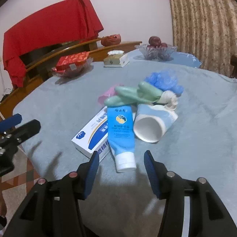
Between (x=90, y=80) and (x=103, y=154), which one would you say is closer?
(x=103, y=154)

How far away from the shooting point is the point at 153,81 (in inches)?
9.80

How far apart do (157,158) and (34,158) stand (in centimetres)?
26.2

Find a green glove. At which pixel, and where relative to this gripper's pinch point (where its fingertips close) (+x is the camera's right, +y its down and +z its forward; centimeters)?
[136,95], offset (2.7, -8.5, 7.0)

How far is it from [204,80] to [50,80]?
93.5 cm

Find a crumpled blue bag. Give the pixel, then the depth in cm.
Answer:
(163, 81), 23.6 cm

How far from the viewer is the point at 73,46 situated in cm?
89.5

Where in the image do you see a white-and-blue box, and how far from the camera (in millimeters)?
(92, 134), 177 millimeters

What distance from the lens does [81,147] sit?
0.534ft

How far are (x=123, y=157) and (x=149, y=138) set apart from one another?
5.8cm

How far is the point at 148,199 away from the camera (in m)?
0.113

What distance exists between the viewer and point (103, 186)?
5.47 inches

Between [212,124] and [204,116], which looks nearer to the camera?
[212,124]

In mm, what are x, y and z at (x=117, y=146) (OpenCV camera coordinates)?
(-2, 39, 155)

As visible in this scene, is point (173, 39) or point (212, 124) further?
point (173, 39)

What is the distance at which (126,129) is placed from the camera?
18.3cm

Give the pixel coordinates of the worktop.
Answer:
[212,149]

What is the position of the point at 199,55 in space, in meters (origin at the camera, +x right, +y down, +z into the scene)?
(1.533, -1.250, 1.470)

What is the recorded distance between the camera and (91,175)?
0.079 m

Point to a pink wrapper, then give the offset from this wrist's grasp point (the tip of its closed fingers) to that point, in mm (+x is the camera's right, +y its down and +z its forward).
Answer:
[107, 95], offset (-27, -92, 102)

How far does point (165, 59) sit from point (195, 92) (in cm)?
40.7

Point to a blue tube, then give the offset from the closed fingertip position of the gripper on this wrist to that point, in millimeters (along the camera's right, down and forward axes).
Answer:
(121, 132), offset (0, -20, 49)

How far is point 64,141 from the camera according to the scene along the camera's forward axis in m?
0.219
